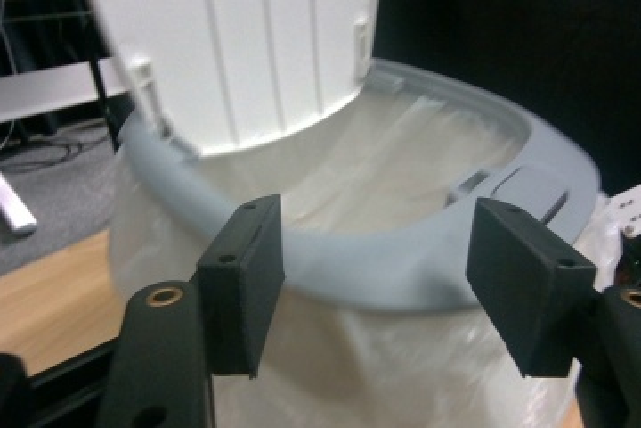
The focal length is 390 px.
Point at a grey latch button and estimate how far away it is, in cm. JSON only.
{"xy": [531, 189], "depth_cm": 15.3}
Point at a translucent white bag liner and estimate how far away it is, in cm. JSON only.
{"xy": [364, 370], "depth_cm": 11.7}
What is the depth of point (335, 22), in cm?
23.6
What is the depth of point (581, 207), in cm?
15.1
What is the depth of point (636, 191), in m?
0.37
